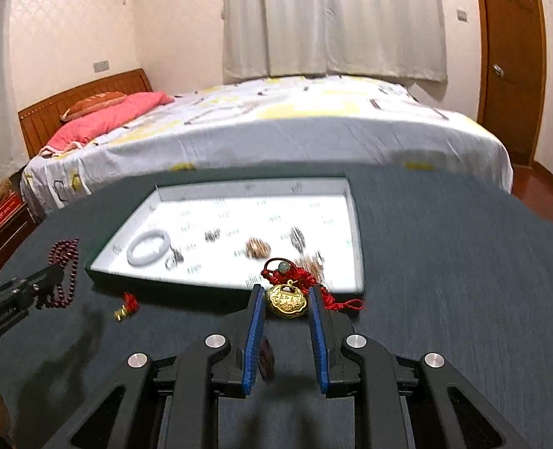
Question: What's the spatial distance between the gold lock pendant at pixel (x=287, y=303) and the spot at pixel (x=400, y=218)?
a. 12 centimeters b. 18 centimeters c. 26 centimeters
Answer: c.

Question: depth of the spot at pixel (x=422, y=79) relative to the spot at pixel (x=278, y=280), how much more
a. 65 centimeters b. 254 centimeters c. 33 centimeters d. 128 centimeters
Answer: d.

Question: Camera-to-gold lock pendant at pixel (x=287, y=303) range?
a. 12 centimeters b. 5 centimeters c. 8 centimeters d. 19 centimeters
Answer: a.

